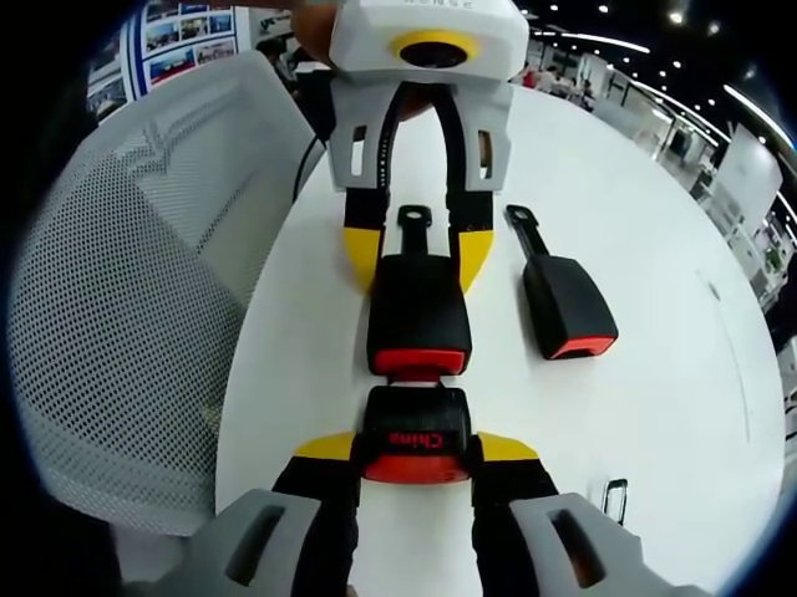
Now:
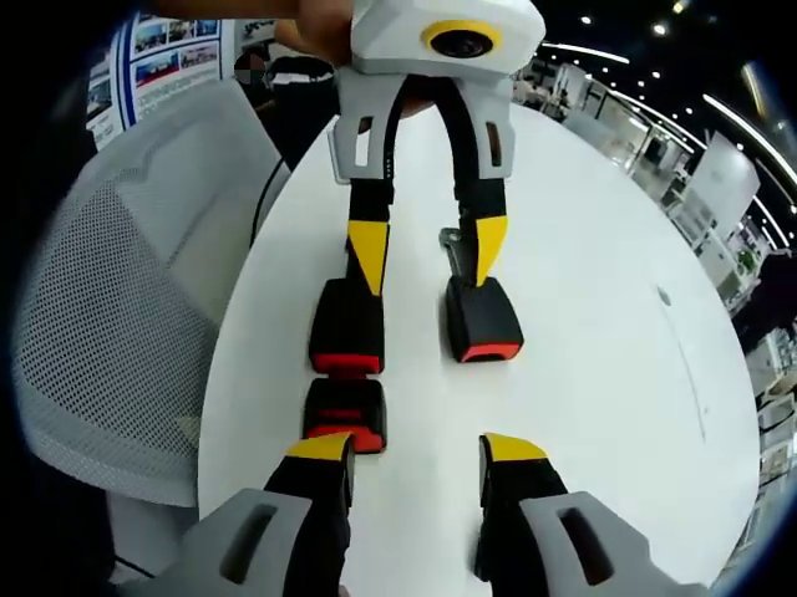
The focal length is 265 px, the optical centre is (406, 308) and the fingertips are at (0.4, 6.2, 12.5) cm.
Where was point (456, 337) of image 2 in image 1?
[544, 332]
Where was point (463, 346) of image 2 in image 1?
[556, 341]
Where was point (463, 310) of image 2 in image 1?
[554, 299]
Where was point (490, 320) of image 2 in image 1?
[582, 312]
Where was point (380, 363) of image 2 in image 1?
[463, 363]
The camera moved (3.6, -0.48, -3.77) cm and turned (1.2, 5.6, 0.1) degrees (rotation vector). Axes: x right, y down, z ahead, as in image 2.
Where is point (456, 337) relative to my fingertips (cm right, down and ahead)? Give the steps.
Same point in image 1: (544, 332)
Lens distortion: too large to triangulate
Estimated depth ≈ 19.6 cm
Right of the camera = (x - centre x) · depth / focal length = (456 - 406) · 19.6 / 265 = 3.7 cm
Down from the camera = (y - centre y) · depth / focal length = (337 - 308) · 19.6 / 265 = 2.1 cm
Offset = (right, down, depth) - fingertips = (3.7, 2.1, 19.6) - (0.4, 6.2, 12.5) = (3.3, -4.1, 7.1) cm
Would the fingertips close on that exact spot? no
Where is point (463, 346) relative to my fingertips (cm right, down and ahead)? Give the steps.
Same point in image 1: (556, 341)
Lens distortion: too large to triangulate
Estimated depth ≈ 18.5 cm
Right of the camera = (x - centre x) · depth / focal length = (463 - 406) · 18.5 / 265 = 4.0 cm
Down from the camera = (y - centre y) · depth / focal length = (346 - 308) · 18.5 / 265 = 2.7 cm
Offset = (right, down, depth) - fingertips = (4.0, 2.7, 18.5) - (0.4, 6.2, 12.5) = (3.6, -3.5, 6.0) cm
Would the fingertips close on that exact spot? no
